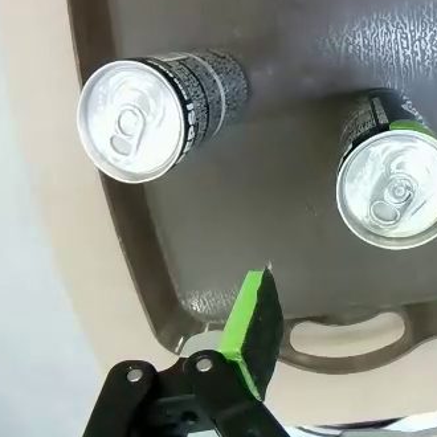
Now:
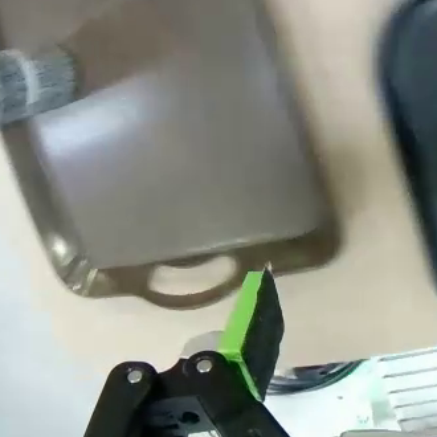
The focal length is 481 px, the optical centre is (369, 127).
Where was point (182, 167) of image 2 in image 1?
hidden
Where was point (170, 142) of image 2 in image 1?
hidden
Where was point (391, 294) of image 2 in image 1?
out of view
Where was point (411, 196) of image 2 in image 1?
out of view
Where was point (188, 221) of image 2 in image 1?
[357, 275]
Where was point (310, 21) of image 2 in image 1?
out of view
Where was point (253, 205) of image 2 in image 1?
out of view
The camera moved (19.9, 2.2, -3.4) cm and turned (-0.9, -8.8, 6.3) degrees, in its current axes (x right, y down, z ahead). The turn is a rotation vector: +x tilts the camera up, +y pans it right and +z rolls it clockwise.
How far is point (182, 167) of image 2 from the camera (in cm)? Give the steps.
Same point in image 1: hidden, so can't triangulate
Depth by eye ≈ 35.4 cm
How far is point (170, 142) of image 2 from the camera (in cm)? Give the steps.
Same point in image 1: hidden, so can't triangulate
Depth by eye ≈ 35.0 cm
